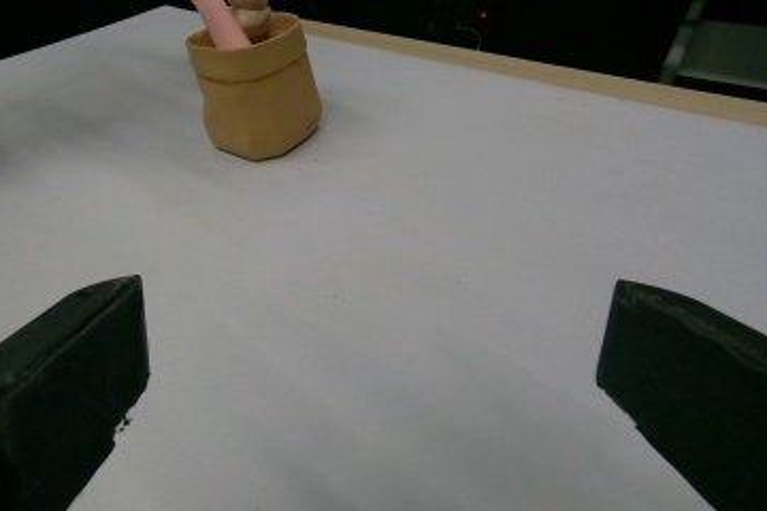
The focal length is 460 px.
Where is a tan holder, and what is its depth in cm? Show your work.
Pixel: (254, 79)
Edges: (247, 48), (273, 156)
Apparent size = √((273 − 247)² + (156 − 48)²) = 111 px
Real size ≈ 7.1 cm
Distance = focal length × real size ÷ apparent size = 460 × 7.1 ÷ 111 = 29.4 cm
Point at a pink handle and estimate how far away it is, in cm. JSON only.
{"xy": [231, 39], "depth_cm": 29.7}
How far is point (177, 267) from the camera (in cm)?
25.0
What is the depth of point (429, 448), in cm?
16.8
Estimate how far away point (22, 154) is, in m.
0.36
